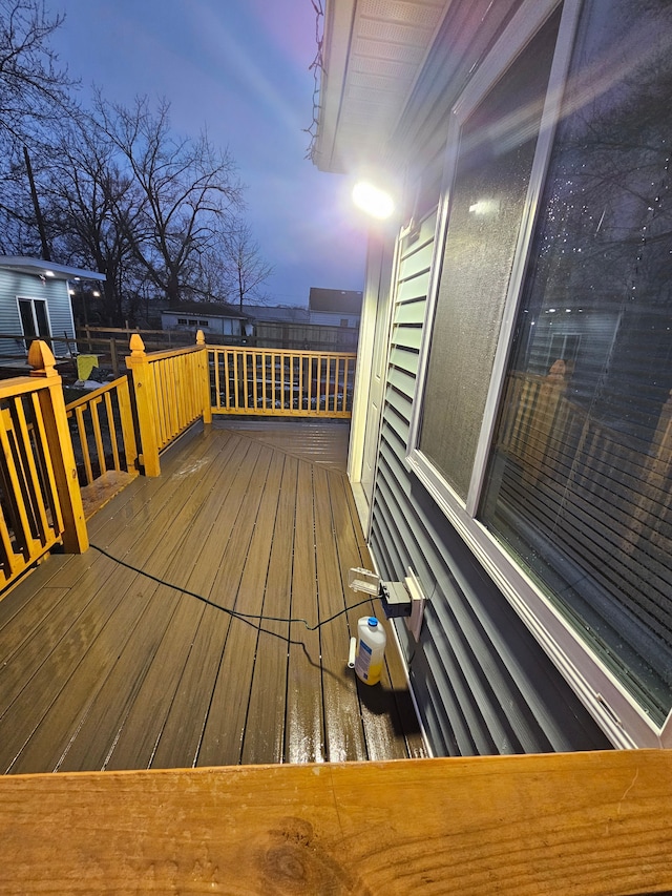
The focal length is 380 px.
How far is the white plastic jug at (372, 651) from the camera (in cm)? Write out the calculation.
Endpoints: (373, 617), (368, 685)
Actual span ≈ 30.0 cm
Apparent span = √((373 − 368)² + (685 − 617)²) = 68 px
Distance = focal length × actual span / apparent span = 380 × 30.0 / 68 = 167.6 cm
